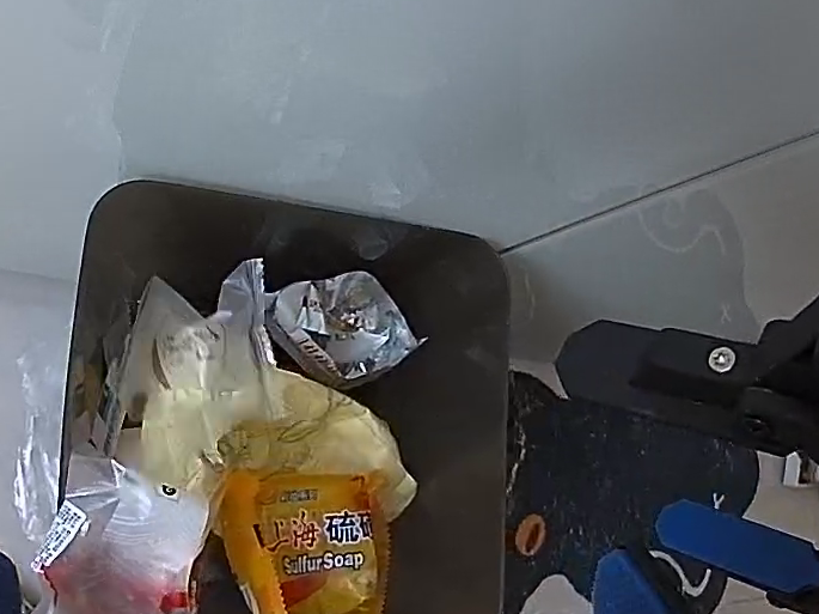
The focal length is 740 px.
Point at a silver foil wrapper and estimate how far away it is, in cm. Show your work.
Pixel: (342, 326)
Opposite edges: (310, 281), (370, 379)
Apparent span = √((370 − 310)² + (379 − 281)²) = 115 px
True span ≈ 5.9 cm
Distance from the camera = focal length × true span ÷ apparent span = 740 × 5.9 ÷ 115 = 38.0 cm
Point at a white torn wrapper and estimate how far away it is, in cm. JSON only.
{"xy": [193, 344], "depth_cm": 30.9}
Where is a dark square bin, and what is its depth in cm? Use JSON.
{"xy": [468, 439], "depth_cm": 35.5}
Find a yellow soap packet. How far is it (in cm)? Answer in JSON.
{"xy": [312, 553], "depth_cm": 30.9}
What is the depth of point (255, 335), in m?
0.308
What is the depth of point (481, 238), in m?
0.340
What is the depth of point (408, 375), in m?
0.397
